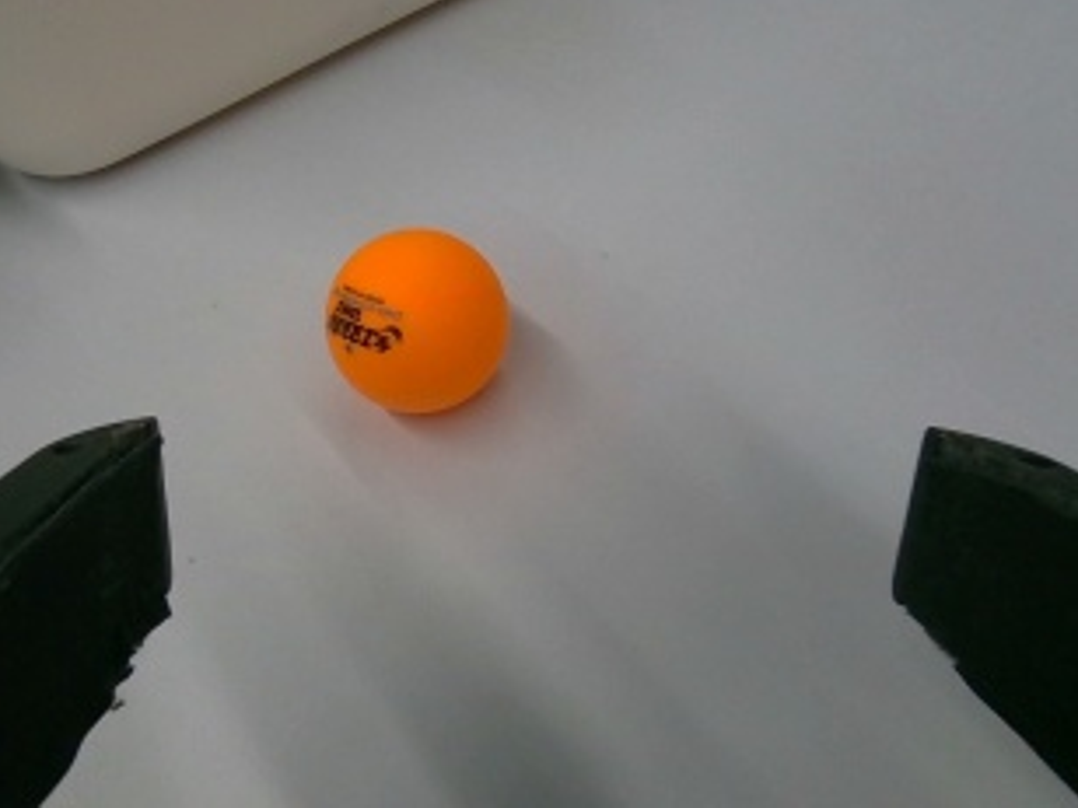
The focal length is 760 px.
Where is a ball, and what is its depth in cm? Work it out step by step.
Position in the image: (418, 320)
Opposite edges: (418, 229), (418, 414)
Span in pixels = 414 - 229 = 185 px
Actual span ~ 3.9 cm
Depth = focal length * actual span / span in pixels = 760 * 3.9 / 185 = 16.0 cm
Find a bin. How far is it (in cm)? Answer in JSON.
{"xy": [117, 40], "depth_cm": 21.3}
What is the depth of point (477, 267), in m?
0.159
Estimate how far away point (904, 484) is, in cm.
15.6
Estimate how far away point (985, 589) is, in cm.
8.0
